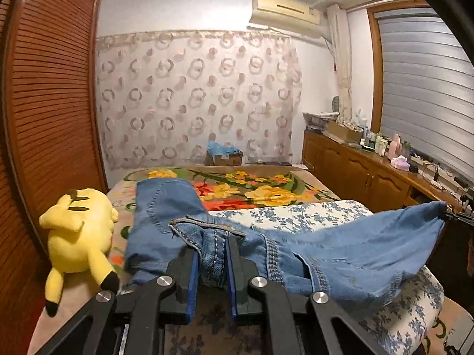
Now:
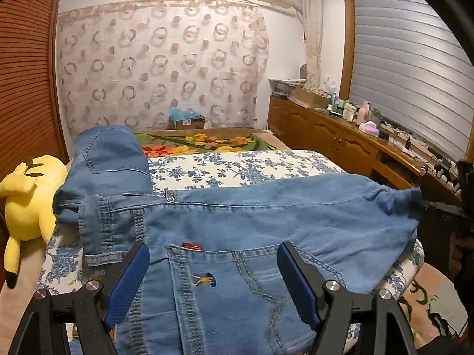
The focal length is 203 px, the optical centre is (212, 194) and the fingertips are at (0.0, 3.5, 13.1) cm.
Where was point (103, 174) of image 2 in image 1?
[170, 233]
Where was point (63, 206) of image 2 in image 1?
[137, 268]
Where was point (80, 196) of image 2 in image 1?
[154, 259]
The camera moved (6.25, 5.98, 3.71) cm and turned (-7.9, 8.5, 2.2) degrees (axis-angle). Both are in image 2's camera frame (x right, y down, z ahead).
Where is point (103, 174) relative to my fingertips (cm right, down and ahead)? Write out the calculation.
Match in image 1: (170, 233)
Lens distortion: too large to triangulate
Depth by eye ≈ 29.5 cm
Right of the camera ≈ -17.9 cm
Down from the camera ≈ -3.3 cm
Offset = (right, down, depth) - fingertips = (-17.9, -3.3, 29.5) - (0.0, 3.5, 13.1) = (-17.9, -6.8, 16.4) cm
Would the fingertips close on that exact spot? no
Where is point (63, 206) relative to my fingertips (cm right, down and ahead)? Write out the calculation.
Match in image 1: (137, 268)
Lens distortion: too large to triangulate
Depth by eye ≈ 22.8 cm
Right of the camera ≈ -21.1 cm
Down from the camera ≈ 1.7 cm
Offset = (right, down, depth) - fingertips = (-21.1, 1.7, 22.8) - (0.0, 3.5, 13.1) = (-21.1, -1.8, 9.7) cm
Would the fingertips close on that exact spot? no
